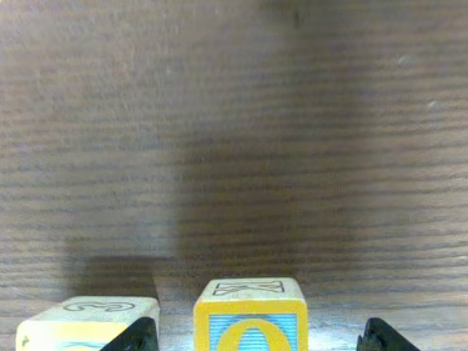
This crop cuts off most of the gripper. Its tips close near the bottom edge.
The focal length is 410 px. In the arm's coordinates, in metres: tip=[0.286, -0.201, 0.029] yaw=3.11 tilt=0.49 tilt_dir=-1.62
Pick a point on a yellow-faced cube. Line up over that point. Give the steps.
Yellow-faced cube: pixel (250, 311)
Spot straight below the gripper: (251, 336)
Error right in the picture ≈ 0.000 m
Error up in the picture ≈ 0.006 m
Picture right, in the arm's axes = (cos(yaw), sin(yaw)) = (cos(3.11), sin(3.11)) = (-1.000, 0.032)
Picture up, in the arm's axes = (-sin(yaw), cos(yaw)) = (-0.032, -1.000)
Move = error right × picture right + error up × picture up = 0.000 × (-1.000, 0.032) + 0.006 × (-0.032, -1.000) = (0.000, -0.006) m
New position = tip + move = (0.286, -0.201) + (0.000, -0.006) = (0.286, -0.207) m
Length of the move = √(0.000² + (-0.006)²) = 0.006 m
Lined up to begin with (within 0.02 m)? 0.006 < 0.02, so yes
